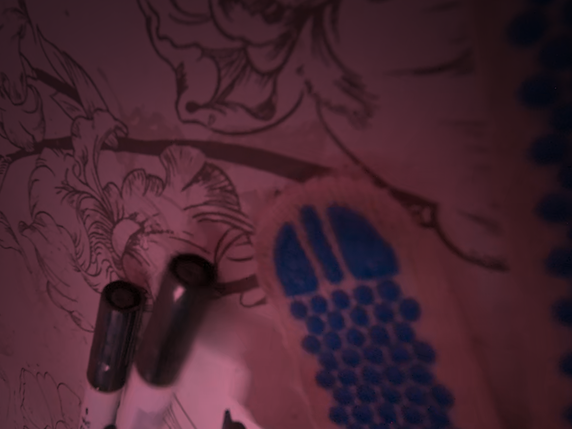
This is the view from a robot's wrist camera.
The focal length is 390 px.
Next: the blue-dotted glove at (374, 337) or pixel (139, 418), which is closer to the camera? Of the blue-dotted glove at (374, 337) and pixel (139, 418), the one in front from the camera's view is the blue-dotted glove at (374, 337).
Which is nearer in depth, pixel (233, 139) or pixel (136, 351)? Out of pixel (233, 139) and pixel (136, 351), closest to the camera is pixel (233, 139).
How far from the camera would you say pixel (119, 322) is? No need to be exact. Pixel (119, 322) appears at a camera distance of 102 mm.
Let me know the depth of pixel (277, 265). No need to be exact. Pixel (277, 265) is at a depth of 81 mm.
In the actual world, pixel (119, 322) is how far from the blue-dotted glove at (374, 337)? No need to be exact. The estimated distance from the blue-dotted glove at (374, 337) to pixel (119, 322) is 67 mm.
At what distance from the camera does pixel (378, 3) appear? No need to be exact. Pixel (378, 3) is at a depth of 68 mm.
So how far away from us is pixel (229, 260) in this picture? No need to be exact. Pixel (229, 260) lies at roughly 92 mm from the camera.
